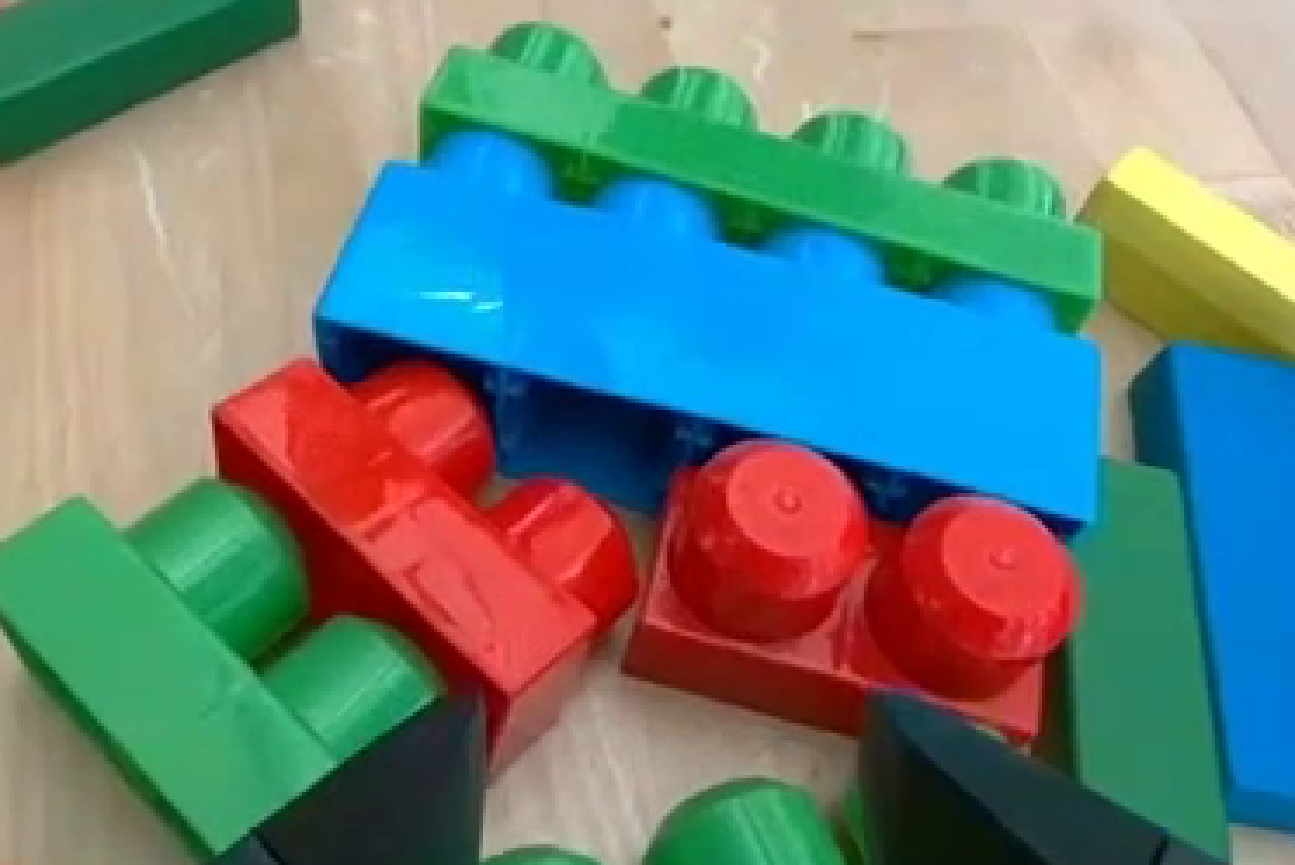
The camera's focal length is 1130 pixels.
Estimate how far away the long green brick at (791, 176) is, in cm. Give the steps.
Physical size ≈ 12.3 cm
Endpoints: (439, 76), (1098, 263)
Size in the image = √((1098 - 439)² + (263 - 76)²) = 685 px
Distance = focal length · physical size / size in the image = 1130 · 12.3 / 685 = 20.3 cm
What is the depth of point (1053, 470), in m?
0.178
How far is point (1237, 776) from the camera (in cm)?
17.3
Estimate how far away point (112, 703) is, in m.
0.146
